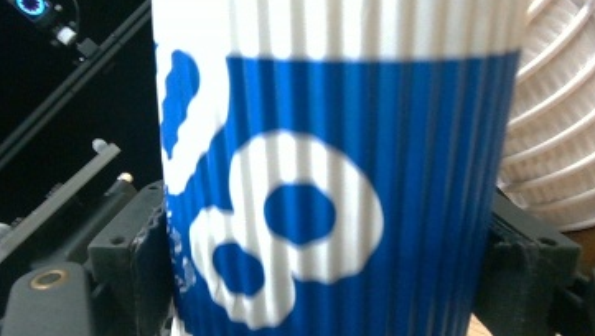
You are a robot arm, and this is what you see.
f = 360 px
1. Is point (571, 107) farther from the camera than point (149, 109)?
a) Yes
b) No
b)
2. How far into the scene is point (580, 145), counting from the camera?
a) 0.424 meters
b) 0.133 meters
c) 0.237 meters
b)
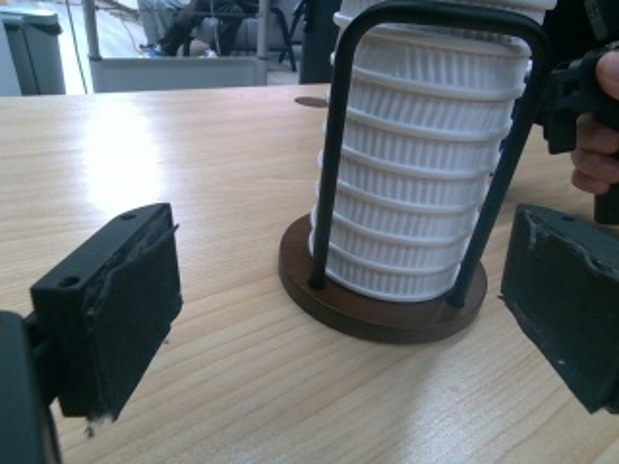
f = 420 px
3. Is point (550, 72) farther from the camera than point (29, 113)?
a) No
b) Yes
a)
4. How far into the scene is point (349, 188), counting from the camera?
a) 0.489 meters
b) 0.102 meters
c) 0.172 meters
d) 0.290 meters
c)
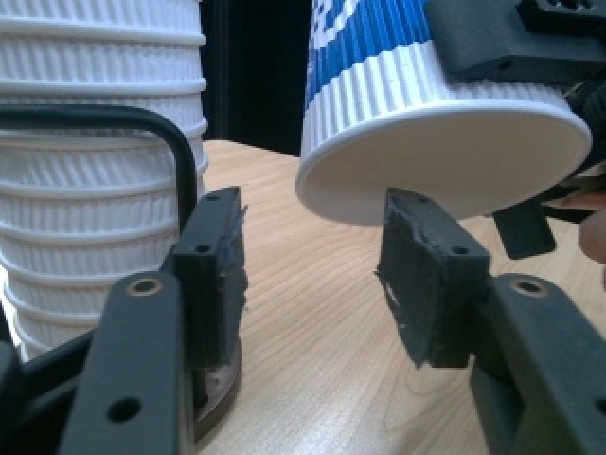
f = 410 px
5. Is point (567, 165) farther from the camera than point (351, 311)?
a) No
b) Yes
a)
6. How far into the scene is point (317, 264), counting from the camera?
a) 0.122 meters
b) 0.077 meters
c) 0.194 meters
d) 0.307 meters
d)
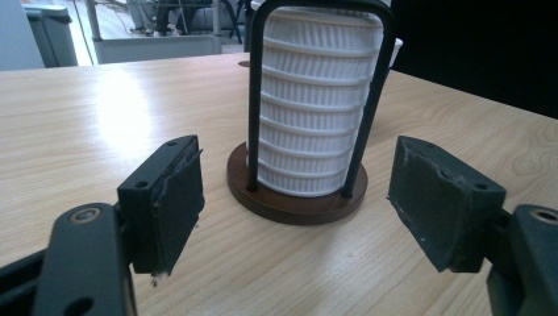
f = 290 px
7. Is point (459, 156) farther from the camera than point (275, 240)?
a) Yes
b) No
a)
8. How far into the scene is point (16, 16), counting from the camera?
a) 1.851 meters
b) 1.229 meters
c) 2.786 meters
b)
